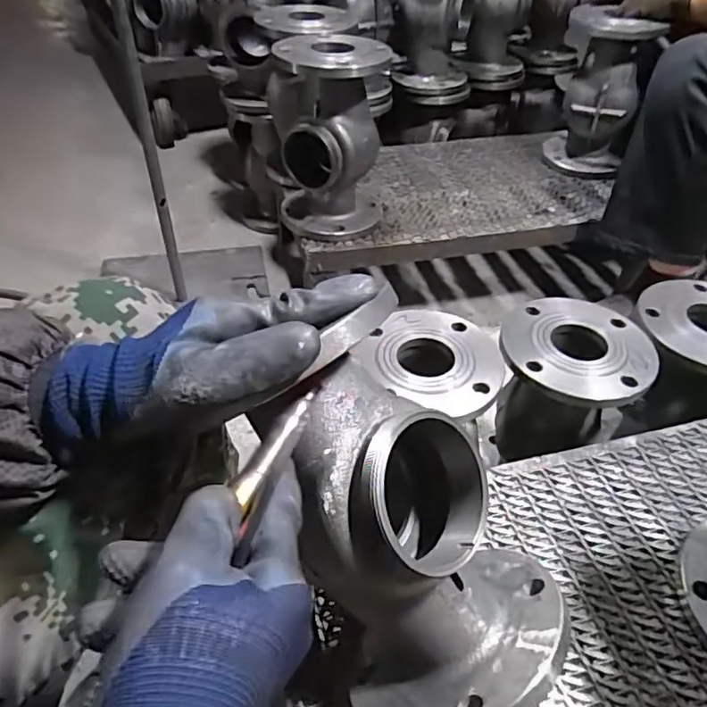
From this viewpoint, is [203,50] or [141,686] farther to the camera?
[203,50]

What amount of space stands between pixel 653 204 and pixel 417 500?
2.478ft

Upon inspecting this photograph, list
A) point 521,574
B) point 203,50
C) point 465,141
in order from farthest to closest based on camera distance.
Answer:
point 203,50
point 465,141
point 521,574

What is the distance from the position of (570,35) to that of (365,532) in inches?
56.46

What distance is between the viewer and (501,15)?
1.239m

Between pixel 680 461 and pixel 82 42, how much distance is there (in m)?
2.625

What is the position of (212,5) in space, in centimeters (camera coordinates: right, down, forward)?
(-30.0, -73.7, 122.2)

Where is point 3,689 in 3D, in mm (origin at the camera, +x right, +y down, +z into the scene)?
(-208, 199, 342)

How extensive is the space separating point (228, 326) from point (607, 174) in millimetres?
1052

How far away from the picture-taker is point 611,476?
634 millimetres

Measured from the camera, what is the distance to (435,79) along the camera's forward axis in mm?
1275

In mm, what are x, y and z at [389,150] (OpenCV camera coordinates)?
(78, -437, 1240)

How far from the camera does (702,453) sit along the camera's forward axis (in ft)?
2.143

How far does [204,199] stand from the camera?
148.4cm

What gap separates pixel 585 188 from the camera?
3.668ft

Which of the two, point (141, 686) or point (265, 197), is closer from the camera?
point (141, 686)

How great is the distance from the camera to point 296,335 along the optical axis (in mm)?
295

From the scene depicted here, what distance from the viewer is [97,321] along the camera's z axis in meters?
0.360

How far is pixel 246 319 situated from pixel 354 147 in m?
0.638

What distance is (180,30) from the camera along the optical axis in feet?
5.070

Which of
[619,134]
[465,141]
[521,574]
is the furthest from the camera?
[465,141]

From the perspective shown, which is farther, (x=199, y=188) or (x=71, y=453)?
(x=199, y=188)

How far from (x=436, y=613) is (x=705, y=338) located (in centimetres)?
51.1
